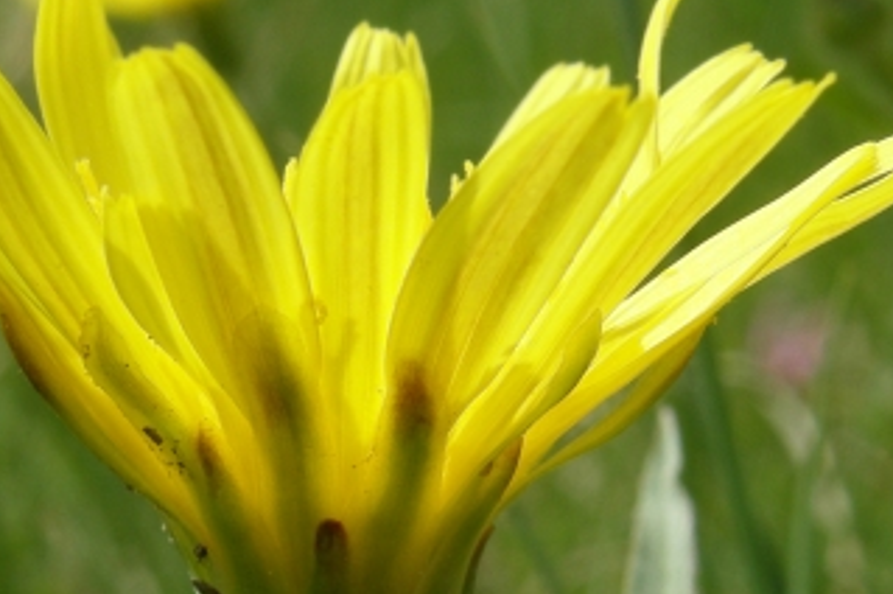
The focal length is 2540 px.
Operator: Find the true width of the yellow petal at (362, 219). Answer in cm.
Robot: 0.4 cm
Operator: Camera-to-yellow petal at (362, 219) range, in cm?
Robot: 7.7 cm
